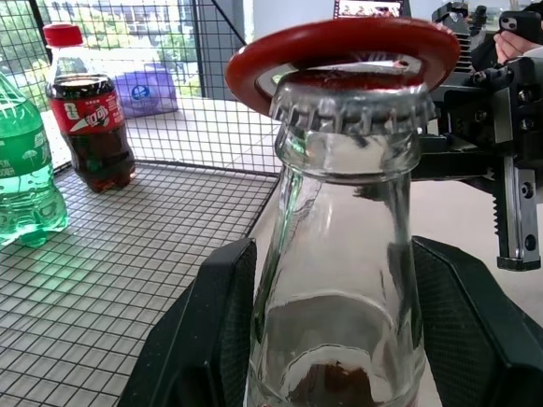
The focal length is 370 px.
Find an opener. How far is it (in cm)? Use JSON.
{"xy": [342, 48], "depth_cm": 6.0}
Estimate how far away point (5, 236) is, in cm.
28.9
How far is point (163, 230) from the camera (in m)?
0.33
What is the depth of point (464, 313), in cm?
6.7
